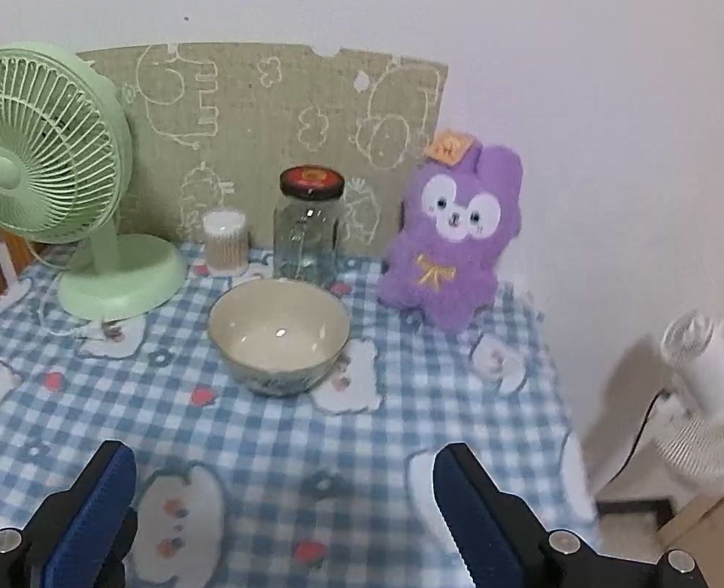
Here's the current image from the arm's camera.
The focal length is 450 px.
Give the depth of the spot at (124, 364) relative to the camera. (in centimeters)

41.0 centimetres

Where along the depth axis is the spot at (420, 406), counting from the camera, in centimeters?

42.8 centimetres

Can you tell me which is farther away, the spot at (539, 86) or the spot at (600, 362)?

The spot at (600, 362)

Work out how far the spot at (162, 78) is from the camera's viewpoint. (in centimeters)

46.8 centimetres

In this photo, does the spot at (497, 348) lie less than 20 centimetres from the point the shot was taken from? (yes/no)

No

